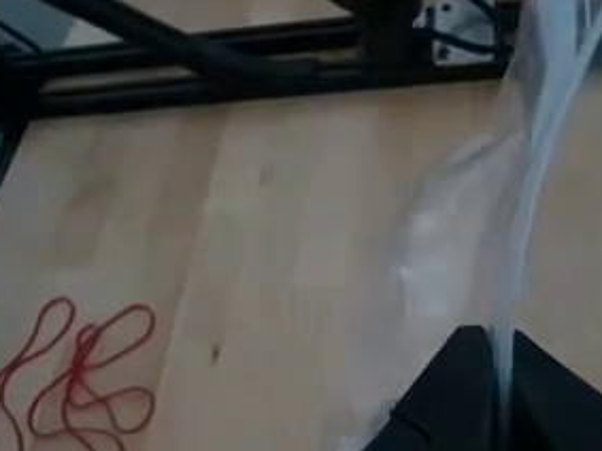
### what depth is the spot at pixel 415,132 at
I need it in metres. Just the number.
0.558

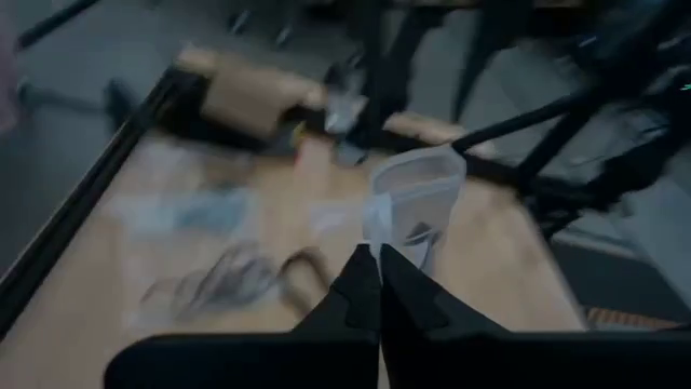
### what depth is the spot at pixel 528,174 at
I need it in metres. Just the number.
0.756

